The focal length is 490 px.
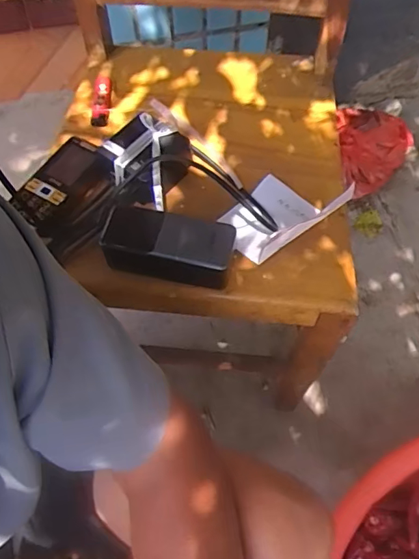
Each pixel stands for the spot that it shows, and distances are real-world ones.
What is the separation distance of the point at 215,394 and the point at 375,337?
1.055 ft

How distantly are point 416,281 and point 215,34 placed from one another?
598 mm

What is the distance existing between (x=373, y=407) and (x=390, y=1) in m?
0.807

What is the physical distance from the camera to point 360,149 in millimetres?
1026

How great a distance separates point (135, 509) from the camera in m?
0.332

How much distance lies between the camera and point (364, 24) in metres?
1.030

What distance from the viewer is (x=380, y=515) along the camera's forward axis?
587 mm

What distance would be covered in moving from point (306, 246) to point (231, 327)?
0.421 metres

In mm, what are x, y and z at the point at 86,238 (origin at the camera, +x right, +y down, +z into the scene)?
(-132, -44, 527)

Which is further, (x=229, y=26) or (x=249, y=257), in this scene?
(x=229, y=26)

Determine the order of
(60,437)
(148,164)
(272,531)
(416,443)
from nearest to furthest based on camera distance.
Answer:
(60,437), (272,531), (148,164), (416,443)

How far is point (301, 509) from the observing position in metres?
0.374

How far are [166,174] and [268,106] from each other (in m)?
0.181

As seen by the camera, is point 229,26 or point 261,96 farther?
point 229,26

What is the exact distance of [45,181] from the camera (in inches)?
21.73

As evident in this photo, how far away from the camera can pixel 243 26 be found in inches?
31.93

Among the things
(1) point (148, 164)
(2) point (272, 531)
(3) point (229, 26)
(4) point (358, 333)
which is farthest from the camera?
(4) point (358, 333)

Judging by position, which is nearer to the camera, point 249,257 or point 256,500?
point 256,500

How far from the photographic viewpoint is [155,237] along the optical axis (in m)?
0.491

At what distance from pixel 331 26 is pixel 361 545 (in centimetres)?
62.7

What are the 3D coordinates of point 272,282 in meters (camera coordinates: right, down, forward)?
(0.067, 0.003, 0.518)

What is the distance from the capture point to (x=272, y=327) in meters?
0.916

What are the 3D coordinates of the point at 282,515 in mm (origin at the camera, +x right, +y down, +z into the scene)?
(54, 176, 368)
